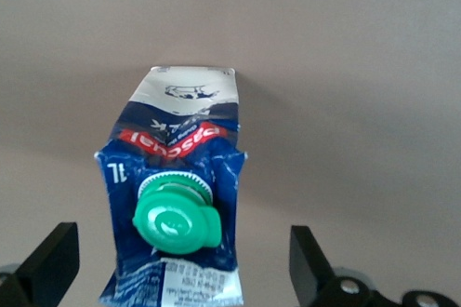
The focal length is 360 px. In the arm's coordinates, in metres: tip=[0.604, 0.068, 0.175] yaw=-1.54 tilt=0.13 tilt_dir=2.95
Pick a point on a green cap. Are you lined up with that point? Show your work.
Green cap: pixel (177, 220)
Going straight down, the gripper lands at: (187, 233)
Offset right in the image ≈ -0.002 m
Offset up in the image ≈ 0.021 m
Image right, in the arm's axes = (cos(yaw), sin(yaw)) = (cos(-1.54), sin(-1.54)) = (0.031, -1.000)
Image up, in the arm's axes = (-sin(yaw), cos(yaw)) = (1.000, 0.031)
Move = offset right × image right + offset up × image up = -0.002 × (0.031, -1.000) + 0.021 × (1.000, 0.031) = (0.021, 0.003) m
New position = tip + move = (0.604, 0.068) + (0.021, 0.003) = (0.625, 0.071) m
Length of the move = √(0.021² + 0.003²) = 0.021 m
Lined up (within 0.02 m)? 0.021 ≥ 0.02, so no
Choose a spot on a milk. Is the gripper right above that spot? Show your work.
Milk: pixel (177, 185)
Going straight down, the gripper lands at: (187, 233)
Offset right in the image ≈ -0.002 m
Offset up in the image ≈ 0.033 m
Image right, in the arm's axes = (cos(yaw), sin(yaw)) = (cos(-1.54), sin(-1.54)) = (0.031, -1.000)
Image up, in the arm's axes = (-sin(yaw), cos(yaw)) = (1.000, 0.031)
Move = offset right × image right + offset up × image up = -0.002 × (0.031, -1.000) + 0.033 × (1.000, 0.031) = (0.033, 0.003) m
New position = tip + move = (0.604, 0.068) + (0.033, 0.003) = (0.637, 0.071) m
Length of the move = √(0.033² + 0.003²) = 0.033 m
Lined up (within 0.02 m)? 0.033 ≥ 0.02, so no
